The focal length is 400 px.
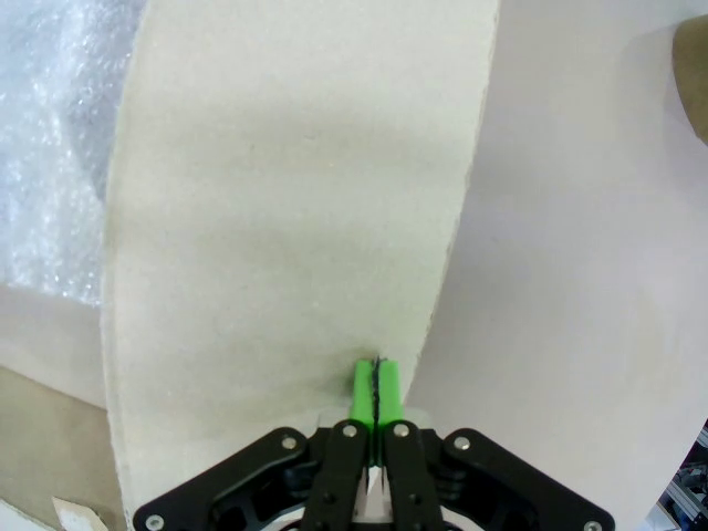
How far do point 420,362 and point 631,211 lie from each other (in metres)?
0.167

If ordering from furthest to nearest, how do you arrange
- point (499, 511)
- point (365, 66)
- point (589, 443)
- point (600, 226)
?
point (589, 443) > point (600, 226) > point (365, 66) > point (499, 511)

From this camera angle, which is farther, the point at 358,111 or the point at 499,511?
the point at 358,111

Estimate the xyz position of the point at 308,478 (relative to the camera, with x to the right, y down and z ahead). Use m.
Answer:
(-0.013, 0.058, 0.102)

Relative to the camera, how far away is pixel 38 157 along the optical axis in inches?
7.16

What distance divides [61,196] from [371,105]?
0.643ft

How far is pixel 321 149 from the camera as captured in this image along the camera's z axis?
0.116 m

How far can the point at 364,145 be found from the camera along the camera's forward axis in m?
0.119

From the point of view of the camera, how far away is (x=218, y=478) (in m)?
0.088

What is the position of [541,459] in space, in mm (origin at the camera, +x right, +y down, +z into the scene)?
(140, 137, 250)

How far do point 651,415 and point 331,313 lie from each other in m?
0.300

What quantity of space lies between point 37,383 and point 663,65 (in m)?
0.502

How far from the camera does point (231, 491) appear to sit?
0.085m

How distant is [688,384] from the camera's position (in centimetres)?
24.6

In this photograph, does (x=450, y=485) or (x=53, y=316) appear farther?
(x=53, y=316)

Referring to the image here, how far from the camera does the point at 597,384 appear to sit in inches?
9.31

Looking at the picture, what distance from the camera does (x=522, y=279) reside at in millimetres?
215

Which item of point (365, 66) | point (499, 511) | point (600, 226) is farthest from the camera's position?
point (600, 226)

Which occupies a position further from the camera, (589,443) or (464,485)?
(589,443)

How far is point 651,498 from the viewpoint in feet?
0.922

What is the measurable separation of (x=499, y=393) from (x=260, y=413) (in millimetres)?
160

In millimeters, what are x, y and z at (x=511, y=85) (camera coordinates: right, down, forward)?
(86, -104, 188)

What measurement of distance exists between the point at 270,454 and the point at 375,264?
0.069m
